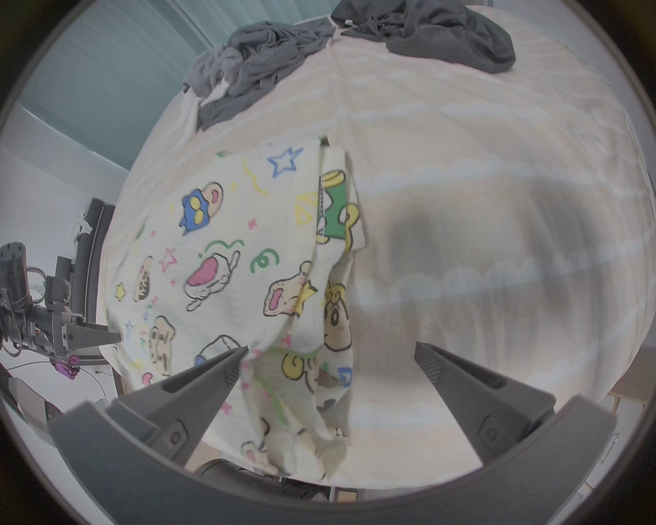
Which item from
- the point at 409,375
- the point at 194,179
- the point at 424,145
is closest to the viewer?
the point at 409,375

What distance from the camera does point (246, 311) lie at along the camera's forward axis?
0.325 ft

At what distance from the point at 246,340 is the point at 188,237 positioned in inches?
4.13

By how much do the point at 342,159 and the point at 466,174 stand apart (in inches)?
3.51

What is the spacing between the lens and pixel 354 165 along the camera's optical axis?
0.124 metres

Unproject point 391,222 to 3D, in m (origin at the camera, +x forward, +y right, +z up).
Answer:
(0.108, 0.041, 0.026)

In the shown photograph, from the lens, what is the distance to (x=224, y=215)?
12.1 cm

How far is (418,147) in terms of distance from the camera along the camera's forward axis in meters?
0.111

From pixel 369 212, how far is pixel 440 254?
0.052 m

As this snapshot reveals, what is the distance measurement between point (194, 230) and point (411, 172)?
17.8 cm

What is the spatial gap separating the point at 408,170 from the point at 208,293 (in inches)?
6.61

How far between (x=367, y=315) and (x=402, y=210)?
7.0 centimetres

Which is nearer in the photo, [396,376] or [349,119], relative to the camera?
[396,376]

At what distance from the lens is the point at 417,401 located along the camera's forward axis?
0.267 ft

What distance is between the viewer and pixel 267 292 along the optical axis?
0.097 meters

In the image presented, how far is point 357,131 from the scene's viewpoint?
0.129m

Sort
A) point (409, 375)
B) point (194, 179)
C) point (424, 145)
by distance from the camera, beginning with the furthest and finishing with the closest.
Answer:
point (194, 179), point (424, 145), point (409, 375)

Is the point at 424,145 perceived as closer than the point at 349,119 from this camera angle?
Yes

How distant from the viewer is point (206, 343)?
9.6 cm

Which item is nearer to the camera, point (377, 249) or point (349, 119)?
point (377, 249)

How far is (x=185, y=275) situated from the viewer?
0.119 metres

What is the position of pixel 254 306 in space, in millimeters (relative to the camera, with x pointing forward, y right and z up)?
(98, -43, -26)

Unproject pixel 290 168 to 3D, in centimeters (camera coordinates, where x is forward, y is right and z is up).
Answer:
(10.8, -2.4, 6.3)
